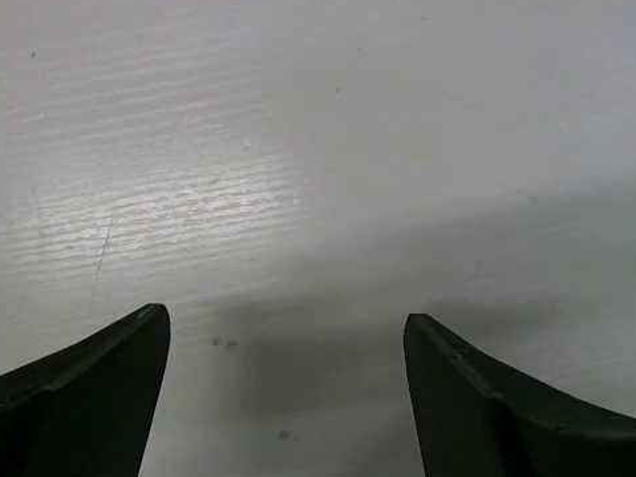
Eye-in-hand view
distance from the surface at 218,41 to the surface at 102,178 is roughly 65 millimeters
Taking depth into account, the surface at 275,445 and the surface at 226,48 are 145 millimeters apart.
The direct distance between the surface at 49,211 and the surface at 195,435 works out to 98 millimeters.
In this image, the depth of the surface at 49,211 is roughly 187 millimeters.
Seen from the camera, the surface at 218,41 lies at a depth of 190 millimeters.
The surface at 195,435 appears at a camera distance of 187 millimeters.
